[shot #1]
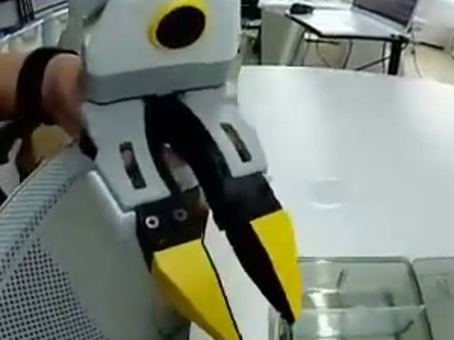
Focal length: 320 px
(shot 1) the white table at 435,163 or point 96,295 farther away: white table at 435,163
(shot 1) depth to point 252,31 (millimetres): 3710
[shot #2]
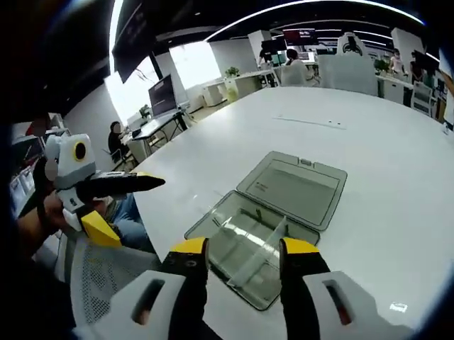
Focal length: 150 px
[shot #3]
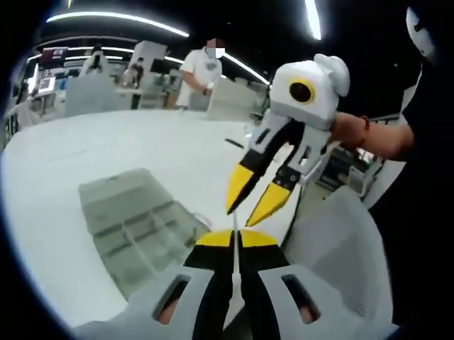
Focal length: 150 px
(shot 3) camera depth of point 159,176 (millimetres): 354
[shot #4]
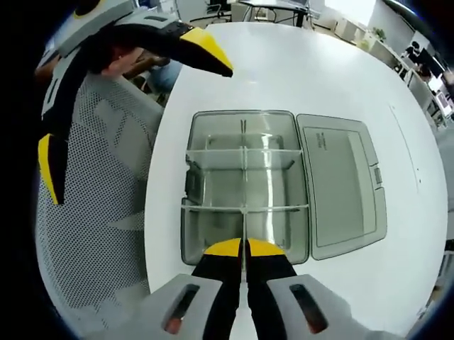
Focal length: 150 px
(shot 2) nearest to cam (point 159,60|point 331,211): point 331,211
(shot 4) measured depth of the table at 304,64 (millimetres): 267
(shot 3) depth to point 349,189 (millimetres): 239
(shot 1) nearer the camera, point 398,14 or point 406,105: point 406,105
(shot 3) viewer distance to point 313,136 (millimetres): 145
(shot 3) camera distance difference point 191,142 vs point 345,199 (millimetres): 410
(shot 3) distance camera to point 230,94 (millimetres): 1212
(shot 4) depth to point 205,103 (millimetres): 224
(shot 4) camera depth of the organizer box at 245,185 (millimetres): 179
